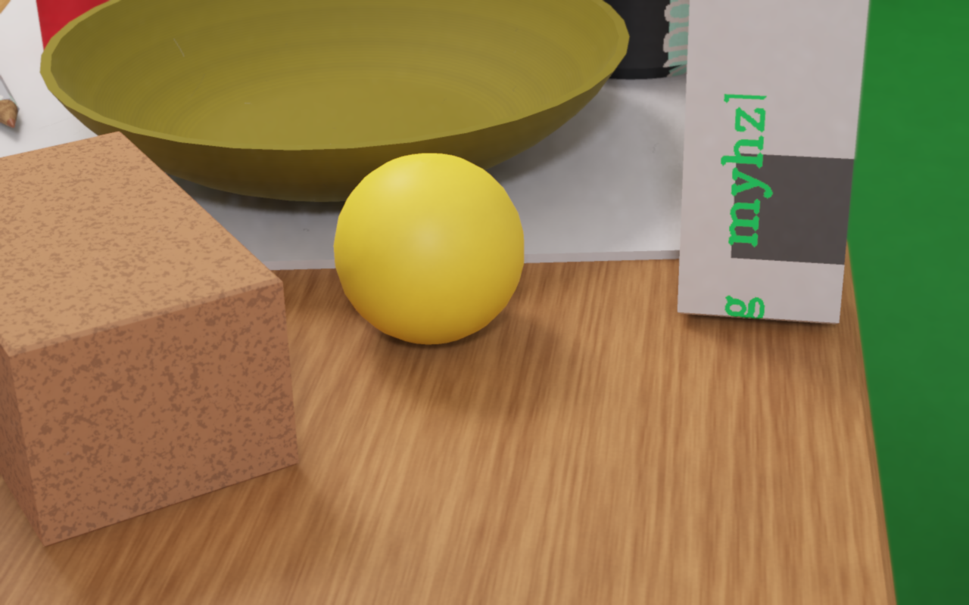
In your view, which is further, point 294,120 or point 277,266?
point 294,120

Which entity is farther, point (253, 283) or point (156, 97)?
point (156, 97)

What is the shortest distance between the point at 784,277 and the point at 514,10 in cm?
17.8

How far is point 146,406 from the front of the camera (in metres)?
0.316

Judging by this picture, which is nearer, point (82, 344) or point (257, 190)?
point (82, 344)

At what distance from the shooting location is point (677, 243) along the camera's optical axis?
0.424 metres

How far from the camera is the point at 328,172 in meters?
0.407

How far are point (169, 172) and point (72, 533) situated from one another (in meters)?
0.138

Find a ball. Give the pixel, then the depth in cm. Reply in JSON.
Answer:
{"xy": [429, 248], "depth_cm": 35.8}

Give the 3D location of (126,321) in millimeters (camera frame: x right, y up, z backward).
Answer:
(-67, -3, -306)

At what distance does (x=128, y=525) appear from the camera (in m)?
0.323

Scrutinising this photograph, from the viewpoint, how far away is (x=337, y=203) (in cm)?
45.1

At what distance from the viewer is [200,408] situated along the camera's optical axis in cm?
32.2

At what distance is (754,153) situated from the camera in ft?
1.205

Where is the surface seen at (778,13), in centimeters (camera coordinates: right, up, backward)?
(6.3, 6.2, -35.1)

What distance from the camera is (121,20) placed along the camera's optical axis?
50.5 cm

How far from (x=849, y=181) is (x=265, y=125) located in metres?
0.196

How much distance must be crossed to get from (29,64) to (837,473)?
0.340 meters
